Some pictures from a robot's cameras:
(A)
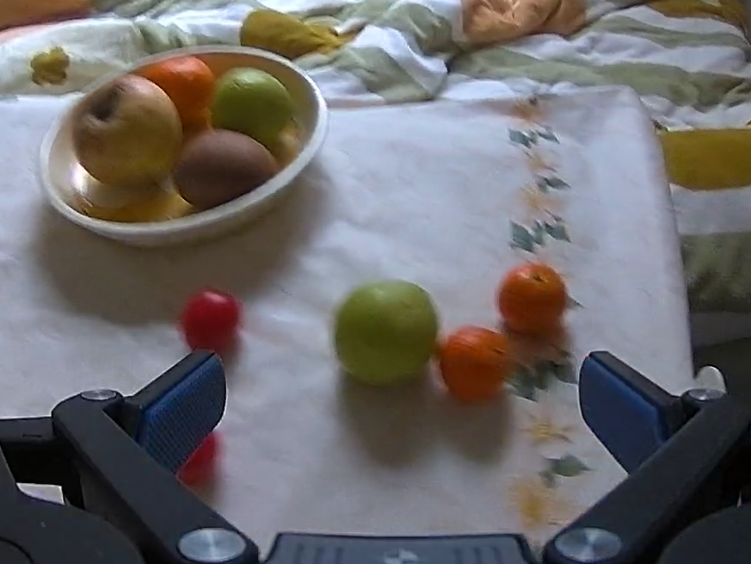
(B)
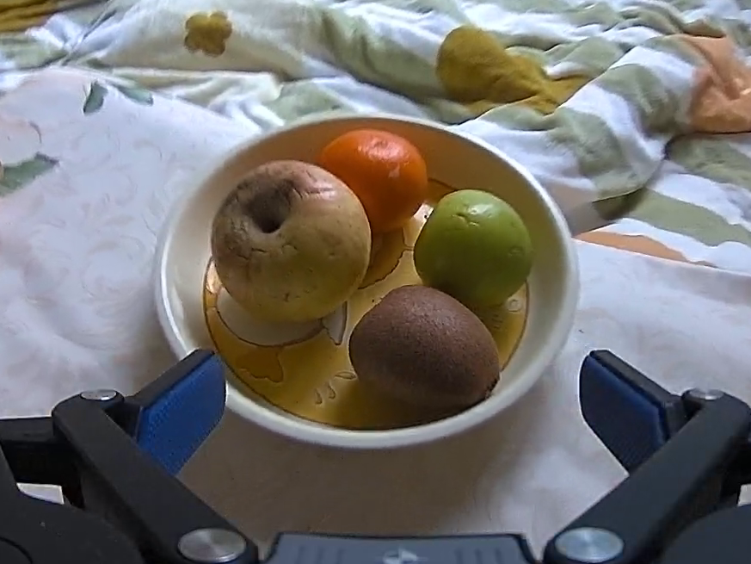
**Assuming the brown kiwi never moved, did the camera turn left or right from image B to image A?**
right

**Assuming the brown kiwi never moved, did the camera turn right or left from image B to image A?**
right

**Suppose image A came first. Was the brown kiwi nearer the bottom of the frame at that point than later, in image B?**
no

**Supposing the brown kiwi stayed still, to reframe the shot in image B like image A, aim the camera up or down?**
down

